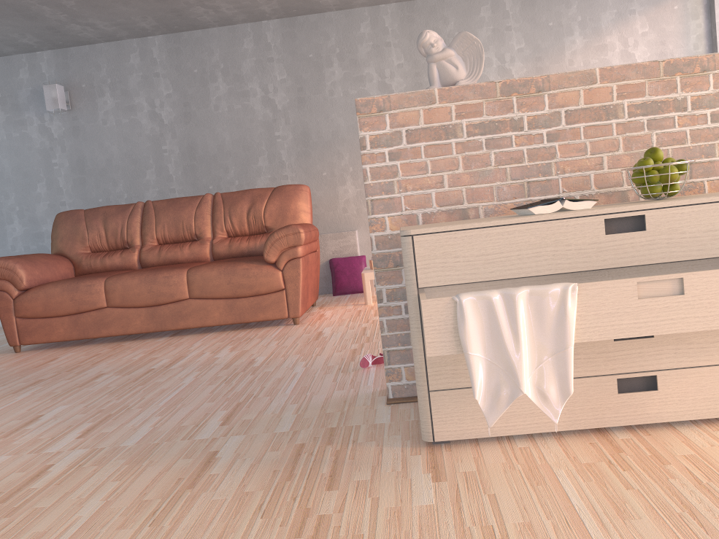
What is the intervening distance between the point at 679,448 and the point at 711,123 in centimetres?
110

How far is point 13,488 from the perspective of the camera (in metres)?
1.86

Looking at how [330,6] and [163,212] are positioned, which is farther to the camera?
[330,6]

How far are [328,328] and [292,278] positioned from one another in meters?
0.44

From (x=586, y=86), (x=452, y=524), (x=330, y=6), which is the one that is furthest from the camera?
(x=330, y=6)

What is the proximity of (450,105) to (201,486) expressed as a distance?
140cm

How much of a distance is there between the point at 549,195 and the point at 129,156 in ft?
15.6

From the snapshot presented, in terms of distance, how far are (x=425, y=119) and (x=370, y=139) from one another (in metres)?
0.20

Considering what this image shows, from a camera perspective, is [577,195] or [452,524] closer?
[452,524]

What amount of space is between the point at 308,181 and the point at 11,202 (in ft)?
9.22

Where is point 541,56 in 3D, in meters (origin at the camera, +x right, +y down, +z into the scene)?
(1.59, -1.85, 5.63)

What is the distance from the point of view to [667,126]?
6.94ft

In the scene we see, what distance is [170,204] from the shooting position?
500 centimetres

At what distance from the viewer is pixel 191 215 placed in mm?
4923

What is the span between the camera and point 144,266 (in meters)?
4.86

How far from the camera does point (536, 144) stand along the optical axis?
2149mm

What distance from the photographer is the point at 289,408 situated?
234 cm

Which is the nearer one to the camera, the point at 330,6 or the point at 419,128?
the point at 419,128

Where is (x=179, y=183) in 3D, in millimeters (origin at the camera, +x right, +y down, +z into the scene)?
(-1647, -790, 5940)

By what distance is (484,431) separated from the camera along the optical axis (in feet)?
5.86

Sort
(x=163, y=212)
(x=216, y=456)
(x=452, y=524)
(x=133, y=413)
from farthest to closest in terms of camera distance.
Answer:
(x=163, y=212) > (x=133, y=413) > (x=216, y=456) > (x=452, y=524)

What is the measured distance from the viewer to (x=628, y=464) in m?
1.56

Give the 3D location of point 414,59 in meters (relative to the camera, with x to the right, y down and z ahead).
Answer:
(0.48, -1.85, 5.70)
